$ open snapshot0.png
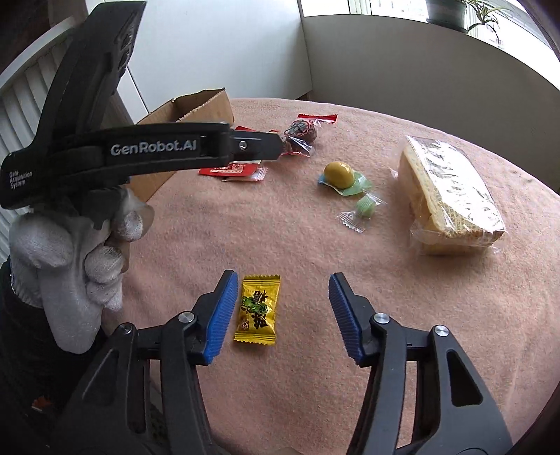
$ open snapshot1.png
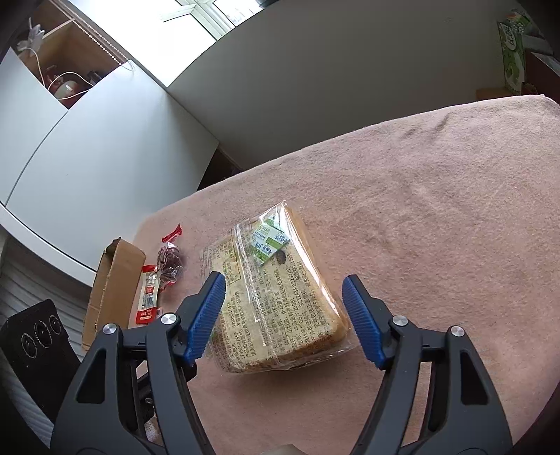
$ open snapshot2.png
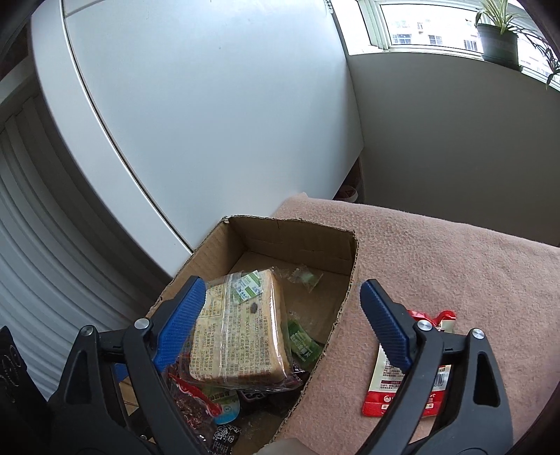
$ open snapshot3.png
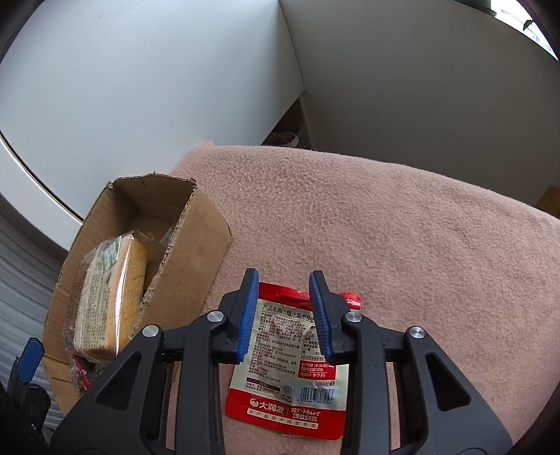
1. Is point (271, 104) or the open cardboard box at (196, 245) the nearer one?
the open cardboard box at (196, 245)
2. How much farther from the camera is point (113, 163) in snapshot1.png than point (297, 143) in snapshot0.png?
0.223 meters
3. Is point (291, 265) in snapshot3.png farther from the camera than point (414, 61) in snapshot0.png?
no
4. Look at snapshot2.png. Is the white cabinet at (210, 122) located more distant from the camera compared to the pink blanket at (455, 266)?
yes
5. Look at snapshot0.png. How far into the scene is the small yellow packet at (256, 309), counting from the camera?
0.127 meters
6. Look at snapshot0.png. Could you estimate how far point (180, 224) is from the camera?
0.201 meters
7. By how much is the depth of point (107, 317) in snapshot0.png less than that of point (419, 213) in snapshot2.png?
0.551 meters
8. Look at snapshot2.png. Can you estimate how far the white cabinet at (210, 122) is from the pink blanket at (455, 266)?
0.323 meters
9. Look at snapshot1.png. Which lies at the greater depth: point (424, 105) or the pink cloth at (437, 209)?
point (424, 105)
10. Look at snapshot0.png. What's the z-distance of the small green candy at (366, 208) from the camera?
0.164 meters
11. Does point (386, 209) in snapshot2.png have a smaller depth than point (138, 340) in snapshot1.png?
no
